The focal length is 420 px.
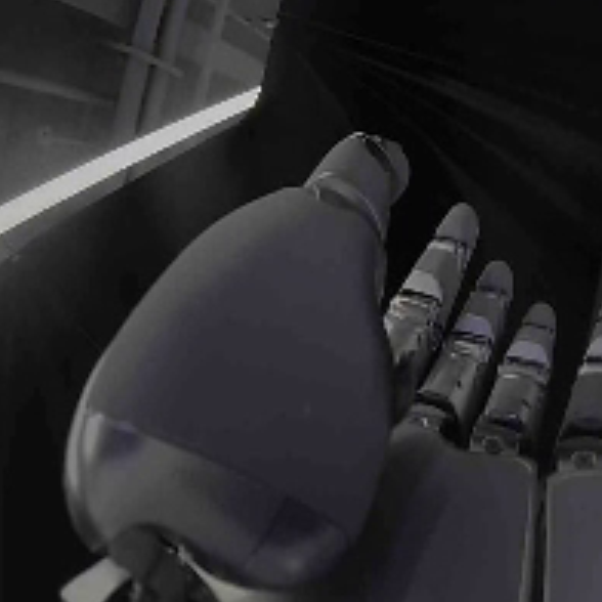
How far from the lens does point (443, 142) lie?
3.666 ft

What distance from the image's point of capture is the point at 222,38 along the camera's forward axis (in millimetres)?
2852

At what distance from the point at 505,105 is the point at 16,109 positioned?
7.550ft

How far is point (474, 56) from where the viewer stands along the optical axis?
105.8cm

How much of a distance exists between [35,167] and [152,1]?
1.077 metres

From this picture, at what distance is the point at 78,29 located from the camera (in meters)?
1.916

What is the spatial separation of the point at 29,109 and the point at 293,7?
155.2cm

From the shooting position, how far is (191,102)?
2.815 metres

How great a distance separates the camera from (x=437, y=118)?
1.130m

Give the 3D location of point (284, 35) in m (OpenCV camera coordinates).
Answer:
(-0.071, -0.804, 1.438)

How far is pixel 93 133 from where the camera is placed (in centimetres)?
229.7

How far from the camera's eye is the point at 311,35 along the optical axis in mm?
1397

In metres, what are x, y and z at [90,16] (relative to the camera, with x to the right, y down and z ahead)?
(-1.229, -1.225, 1.943)

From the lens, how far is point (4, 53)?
1.638 meters

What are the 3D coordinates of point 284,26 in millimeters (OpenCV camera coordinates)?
(-71, -830, 1425)
